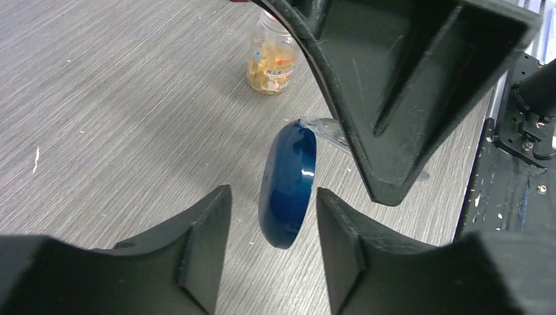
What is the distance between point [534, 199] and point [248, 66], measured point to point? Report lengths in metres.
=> 0.364 metres
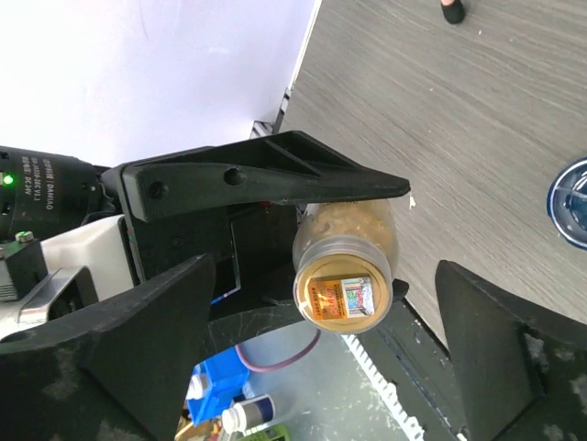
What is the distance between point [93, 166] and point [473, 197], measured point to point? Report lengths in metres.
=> 0.333 metres
